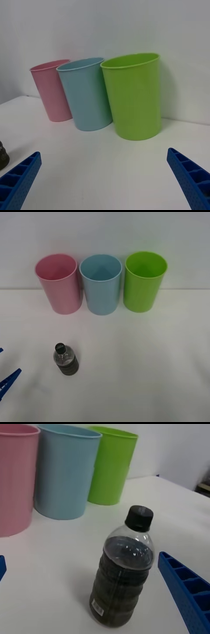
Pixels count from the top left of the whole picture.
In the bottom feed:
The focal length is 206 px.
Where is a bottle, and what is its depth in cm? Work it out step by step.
Pixel: (123, 568)
Edges: (99, 559), (148, 572)
Span in the image = √((148 - 99)² + (572 - 559)²) = 51 px
Actual span ≈ 6.7 cm
Depth = focal length × actual span / span in the image = 206 × 6.7 / 51 = 27.1 cm
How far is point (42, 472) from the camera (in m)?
0.510
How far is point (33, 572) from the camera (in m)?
0.378
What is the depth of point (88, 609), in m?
0.324
